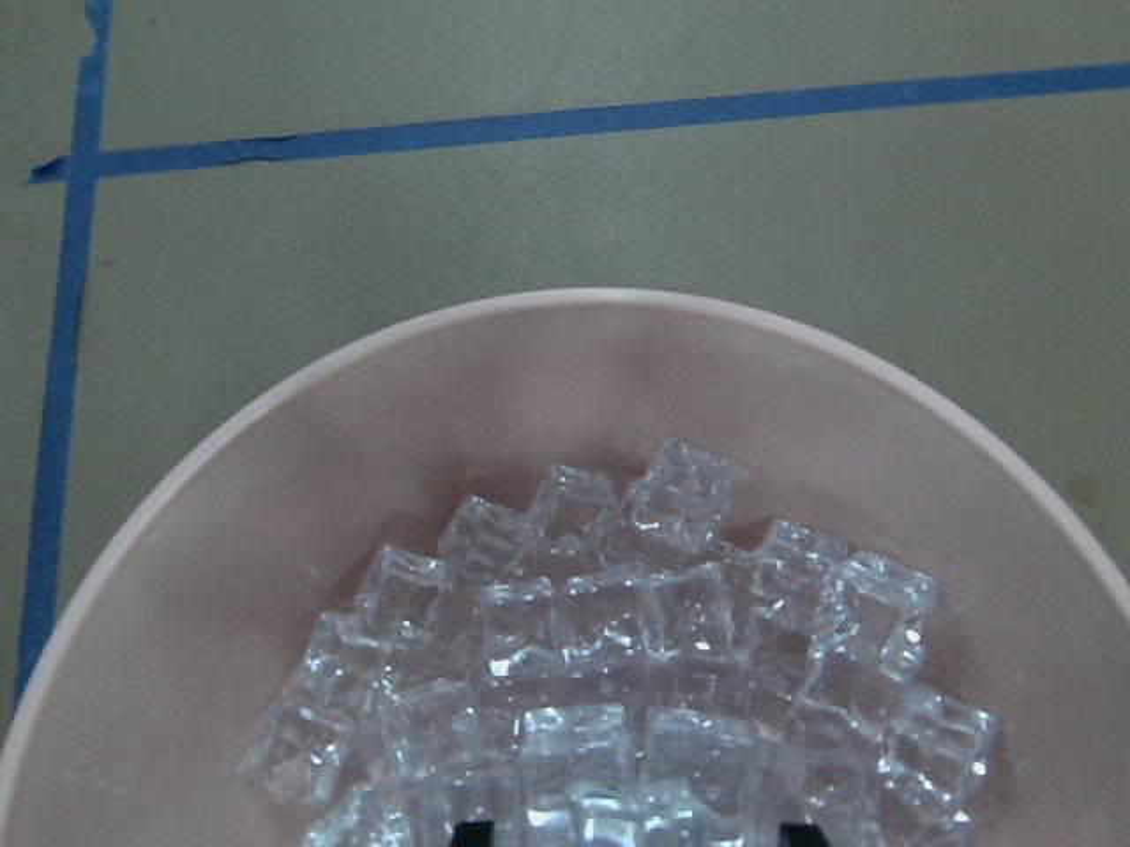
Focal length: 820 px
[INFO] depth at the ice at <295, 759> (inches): 7.5
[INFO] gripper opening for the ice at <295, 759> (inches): 0.9
